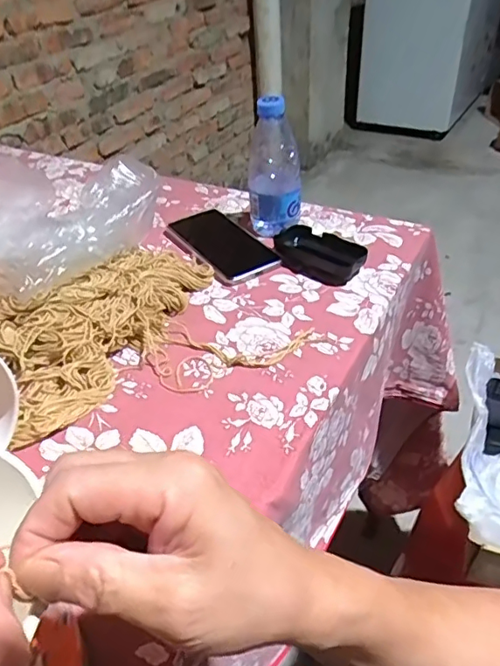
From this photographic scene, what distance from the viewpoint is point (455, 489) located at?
699 millimetres

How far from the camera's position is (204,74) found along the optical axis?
7.359 ft

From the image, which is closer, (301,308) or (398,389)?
(301,308)

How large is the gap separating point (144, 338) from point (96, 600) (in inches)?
13.93

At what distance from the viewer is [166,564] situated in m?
0.193

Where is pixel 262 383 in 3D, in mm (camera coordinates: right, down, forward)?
(12, 46, 481)

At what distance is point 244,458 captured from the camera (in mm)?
419

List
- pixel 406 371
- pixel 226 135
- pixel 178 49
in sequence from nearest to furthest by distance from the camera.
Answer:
pixel 406 371 < pixel 178 49 < pixel 226 135

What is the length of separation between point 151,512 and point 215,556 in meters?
0.028

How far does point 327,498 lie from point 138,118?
169.2cm

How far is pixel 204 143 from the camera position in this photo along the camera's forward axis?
223.2 centimetres

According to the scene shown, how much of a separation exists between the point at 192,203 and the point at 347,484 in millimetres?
448

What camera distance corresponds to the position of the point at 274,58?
261.4 cm

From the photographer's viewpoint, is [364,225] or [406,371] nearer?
[364,225]

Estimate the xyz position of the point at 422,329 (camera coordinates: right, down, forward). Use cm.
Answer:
(24.3, -0.6, 74.6)

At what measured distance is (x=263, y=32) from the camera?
8.236ft

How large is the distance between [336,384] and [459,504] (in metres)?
0.233

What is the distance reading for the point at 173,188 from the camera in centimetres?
82.4

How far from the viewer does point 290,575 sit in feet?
0.687

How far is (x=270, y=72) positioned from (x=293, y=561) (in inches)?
109.37

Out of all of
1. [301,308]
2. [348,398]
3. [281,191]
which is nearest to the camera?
[348,398]

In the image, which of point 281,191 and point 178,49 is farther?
point 178,49

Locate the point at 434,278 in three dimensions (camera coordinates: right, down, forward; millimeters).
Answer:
(248, -73, 712)
